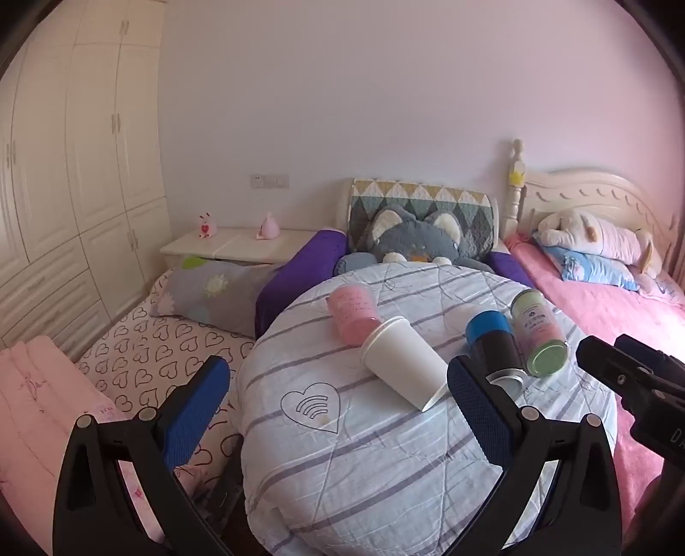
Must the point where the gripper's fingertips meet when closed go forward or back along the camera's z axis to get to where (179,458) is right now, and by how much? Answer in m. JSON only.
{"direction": "back", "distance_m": 0.072}

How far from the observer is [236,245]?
1.354m

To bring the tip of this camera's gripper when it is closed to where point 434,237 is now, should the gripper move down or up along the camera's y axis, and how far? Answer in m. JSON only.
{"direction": "up", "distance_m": 0.209}

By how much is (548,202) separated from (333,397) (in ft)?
4.714

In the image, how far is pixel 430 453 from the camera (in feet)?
0.668

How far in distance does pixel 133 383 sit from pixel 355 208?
1.204 meters

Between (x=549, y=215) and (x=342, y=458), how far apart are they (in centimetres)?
142.0

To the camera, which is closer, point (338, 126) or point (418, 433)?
point (418, 433)

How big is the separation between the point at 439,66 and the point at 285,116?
0.849m

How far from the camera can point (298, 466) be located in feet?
0.653

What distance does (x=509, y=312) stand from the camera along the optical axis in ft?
1.305

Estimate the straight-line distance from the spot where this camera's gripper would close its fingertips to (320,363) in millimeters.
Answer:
201

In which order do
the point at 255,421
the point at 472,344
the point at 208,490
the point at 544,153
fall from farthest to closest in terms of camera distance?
the point at 544,153
the point at 208,490
the point at 472,344
the point at 255,421

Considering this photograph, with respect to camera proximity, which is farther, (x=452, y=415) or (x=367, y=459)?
(x=452, y=415)

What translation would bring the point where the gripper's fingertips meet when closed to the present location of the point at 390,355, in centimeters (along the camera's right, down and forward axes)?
(5.6, 4.2, 13.1)

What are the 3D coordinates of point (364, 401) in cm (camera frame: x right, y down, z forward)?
(3.1, 13.1, 26.6)

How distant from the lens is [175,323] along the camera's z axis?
1038 millimetres

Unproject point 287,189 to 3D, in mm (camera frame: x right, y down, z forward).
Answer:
(-279, -516, 1409)

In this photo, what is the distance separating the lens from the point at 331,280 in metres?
0.510

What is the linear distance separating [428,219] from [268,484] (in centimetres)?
105.0

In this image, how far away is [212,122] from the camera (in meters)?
1.308

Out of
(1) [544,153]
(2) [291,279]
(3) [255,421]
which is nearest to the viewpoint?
(3) [255,421]

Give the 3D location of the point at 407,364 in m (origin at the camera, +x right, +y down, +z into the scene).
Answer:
(0.072, 0.084, 0.251)

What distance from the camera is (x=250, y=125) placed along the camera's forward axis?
127.1 cm

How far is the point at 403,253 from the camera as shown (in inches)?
39.59

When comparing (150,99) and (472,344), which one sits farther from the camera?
(150,99)

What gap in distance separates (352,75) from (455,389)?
4.649 ft
